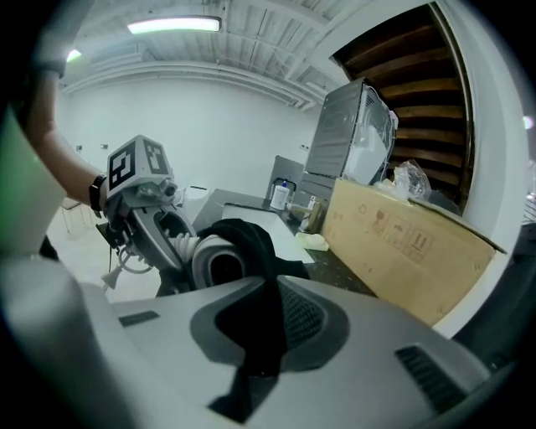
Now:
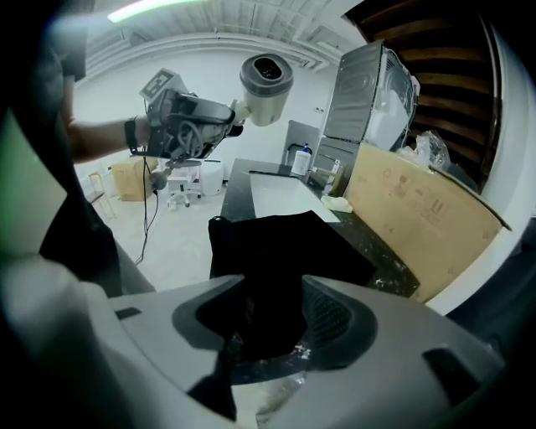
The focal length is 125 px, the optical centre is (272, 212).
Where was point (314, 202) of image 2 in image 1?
[288, 239]
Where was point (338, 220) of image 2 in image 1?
[312, 261]
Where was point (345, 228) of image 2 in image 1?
[318, 270]
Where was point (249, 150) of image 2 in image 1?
[236, 181]
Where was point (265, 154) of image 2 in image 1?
[250, 187]
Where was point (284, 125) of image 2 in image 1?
[271, 160]
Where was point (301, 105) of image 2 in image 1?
[288, 142]
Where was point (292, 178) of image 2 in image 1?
[270, 212]
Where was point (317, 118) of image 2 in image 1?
[302, 155]
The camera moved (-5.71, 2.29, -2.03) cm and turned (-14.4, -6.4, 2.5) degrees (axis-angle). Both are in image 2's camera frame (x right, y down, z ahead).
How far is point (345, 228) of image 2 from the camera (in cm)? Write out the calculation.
Same point in image 1: (318, 270)
Lens distortion: too large to triangulate
Depth by eye ~ 36.7 cm
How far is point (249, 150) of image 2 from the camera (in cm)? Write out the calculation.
Same point in image 1: (236, 181)
Lens distortion: small
Corrected for the turn = (236, 181) rotated by (14.4, 6.4, -2.5) degrees = (246, 148)
Parallax in x = 246 - 249 = -3 px, too small to triangulate
Depth by eye ~ 218.2 cm
